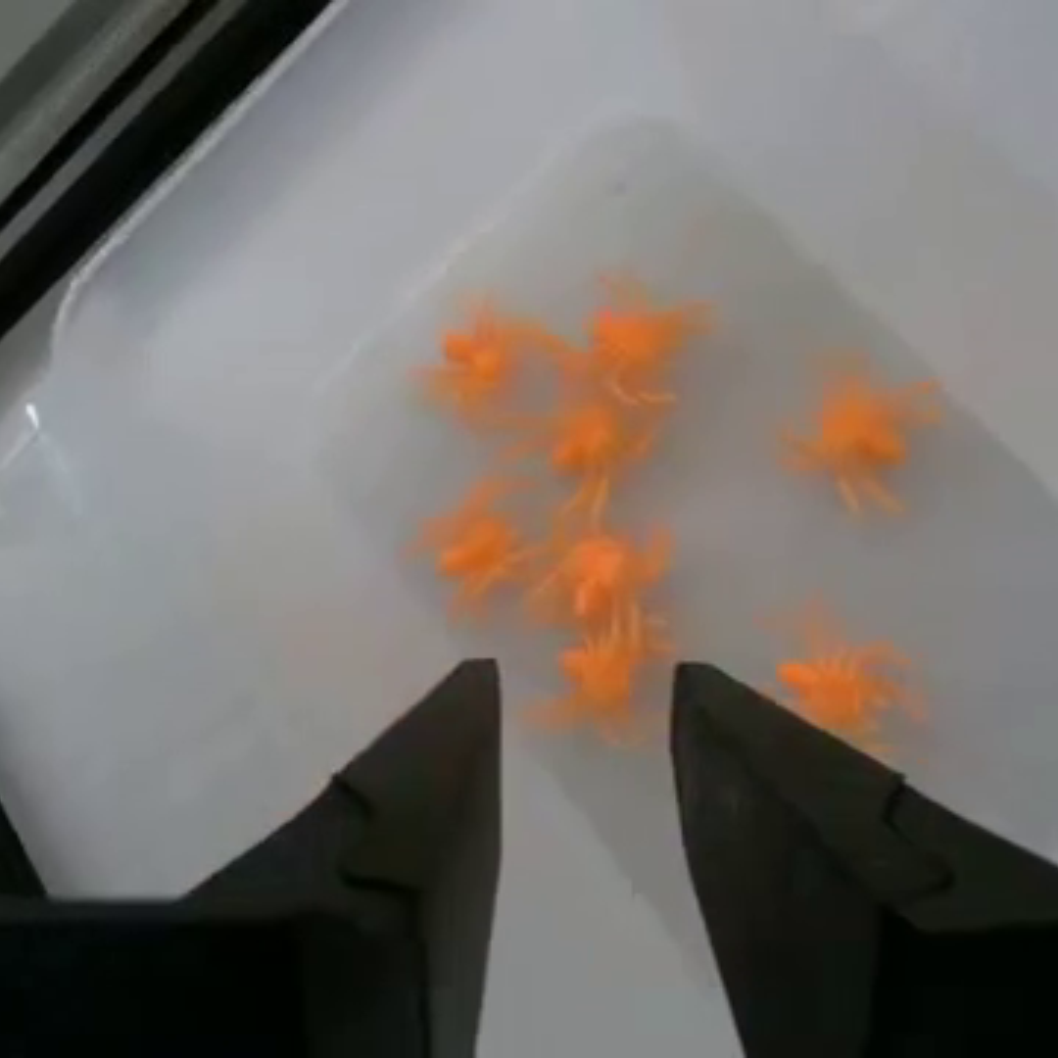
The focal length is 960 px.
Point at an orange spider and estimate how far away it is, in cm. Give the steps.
Pixel: (471, 539)
Opposite edges: (455, 509), (506, 581)
Size in the image = √((506 - 455)² + (581 - 509)²) = 88 px
Real size ≈ 1.9 cm
Distance from the camera = focal length × real size / size in the image = 960 × 1.9 / 88 = 20.7 cm
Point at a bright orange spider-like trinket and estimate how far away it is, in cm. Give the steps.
Pixel: (601, 577)
Opposite edges: (542, 580), (656, 580)
Size in the image = 656 - 542 = 114 px
Real size ≈ 2.3 cm
Distance from the camera = focal length × real size / size in the image = 960 × 2.3 / 114 = 19.4 cm
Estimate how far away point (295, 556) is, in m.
0.220
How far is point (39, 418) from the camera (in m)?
0.248
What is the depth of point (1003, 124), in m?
0.179
